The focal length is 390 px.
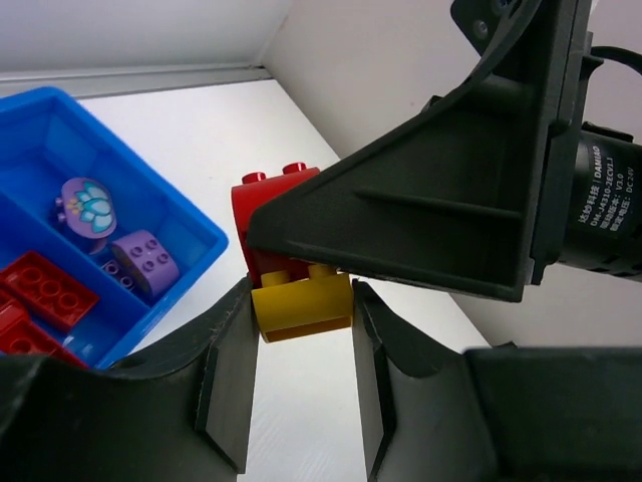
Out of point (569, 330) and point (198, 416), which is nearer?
point (198, 416)

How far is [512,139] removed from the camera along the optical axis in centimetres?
12.3

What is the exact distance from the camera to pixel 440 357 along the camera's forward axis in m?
0.08

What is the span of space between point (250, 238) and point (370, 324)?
0.05 metres

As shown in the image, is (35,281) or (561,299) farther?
(561,299)

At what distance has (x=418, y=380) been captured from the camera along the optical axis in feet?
0.16

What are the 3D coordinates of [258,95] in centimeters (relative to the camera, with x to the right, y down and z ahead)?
(-11.3, -24.6, 66.4)

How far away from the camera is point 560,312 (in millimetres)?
677

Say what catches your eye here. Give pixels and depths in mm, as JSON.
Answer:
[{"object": "yellow brick", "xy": [301, 306], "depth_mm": 128}]

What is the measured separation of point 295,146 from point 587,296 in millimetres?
545

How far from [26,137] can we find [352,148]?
52.7 cm

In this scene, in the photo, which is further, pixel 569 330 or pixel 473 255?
pixel 569 330

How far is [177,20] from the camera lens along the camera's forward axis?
539 mm

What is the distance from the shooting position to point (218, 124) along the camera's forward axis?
0.56 m

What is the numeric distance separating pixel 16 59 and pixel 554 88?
0.54 m

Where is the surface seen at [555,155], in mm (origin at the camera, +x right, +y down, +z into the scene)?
(77, -29, 131)

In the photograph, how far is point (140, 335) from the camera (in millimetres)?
268

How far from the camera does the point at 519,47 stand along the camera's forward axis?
5.00 inches
